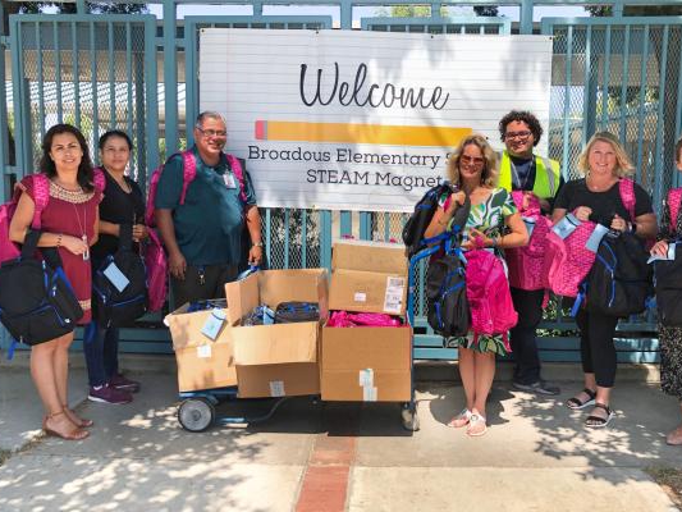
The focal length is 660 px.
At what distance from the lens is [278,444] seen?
3915 millimetres

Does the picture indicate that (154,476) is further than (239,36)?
No

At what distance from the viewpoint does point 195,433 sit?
13.4 feet

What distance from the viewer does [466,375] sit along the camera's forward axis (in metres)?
4.16

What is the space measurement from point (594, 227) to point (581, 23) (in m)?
1.76

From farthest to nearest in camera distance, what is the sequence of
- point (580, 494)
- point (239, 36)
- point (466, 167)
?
point (239, 36) → point (466, 167) → point (580, 494)

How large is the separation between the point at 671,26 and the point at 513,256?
217cm

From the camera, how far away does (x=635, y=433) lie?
4.02m

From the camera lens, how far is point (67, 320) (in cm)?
382

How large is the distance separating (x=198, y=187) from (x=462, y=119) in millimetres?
1967

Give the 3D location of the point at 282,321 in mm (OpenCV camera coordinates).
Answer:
(-351, 394, 3962)

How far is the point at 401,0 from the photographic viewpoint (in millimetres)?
4734

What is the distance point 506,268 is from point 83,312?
8.33ft

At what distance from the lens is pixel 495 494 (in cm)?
328

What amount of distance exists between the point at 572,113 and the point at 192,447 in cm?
357

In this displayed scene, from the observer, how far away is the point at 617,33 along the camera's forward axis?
4889mm

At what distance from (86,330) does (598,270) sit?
10.9ft

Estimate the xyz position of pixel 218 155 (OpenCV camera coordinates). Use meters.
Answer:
(-0.84, -0.69, 4.55)

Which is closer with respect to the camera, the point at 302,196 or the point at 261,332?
the point at 261,332

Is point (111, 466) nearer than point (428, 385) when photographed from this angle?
Yes

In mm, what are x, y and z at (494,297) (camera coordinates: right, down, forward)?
(902, 244, 3850)

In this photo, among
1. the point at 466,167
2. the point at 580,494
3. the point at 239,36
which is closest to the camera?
the point at 580,494

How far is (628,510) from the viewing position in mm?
3113
